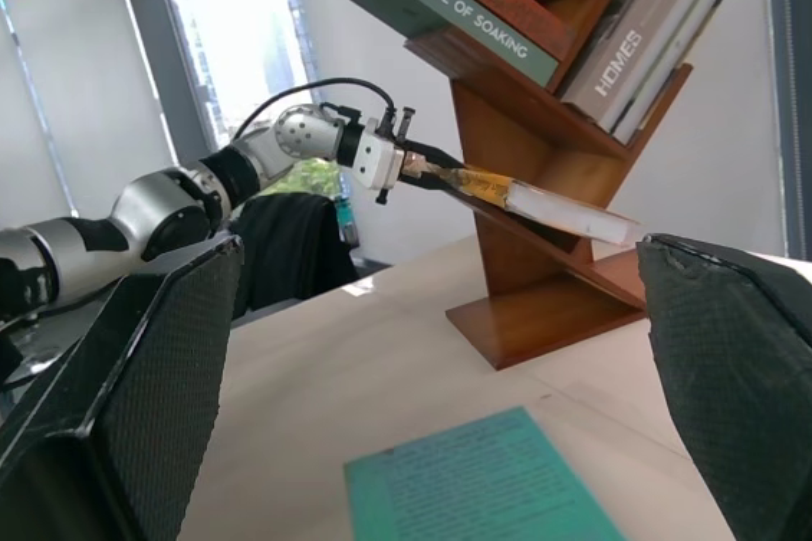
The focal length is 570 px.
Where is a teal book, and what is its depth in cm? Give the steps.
Position in the image: (487, 479)
Opposite edges: (345, 474), (574, 474)
Size in the image = 574 - 345 = 229 px
Real size ≈ 16.4 cm
Depth = focal length * real size / size in the image = 570 * 16.4 / 229 = 40.8 cm
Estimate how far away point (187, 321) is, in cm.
7.7
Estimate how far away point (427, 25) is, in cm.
51.6
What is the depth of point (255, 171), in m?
0.556
